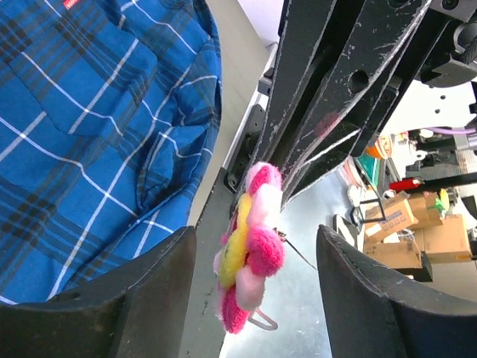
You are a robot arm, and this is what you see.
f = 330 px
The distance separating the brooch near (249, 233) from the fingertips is 4 cm.
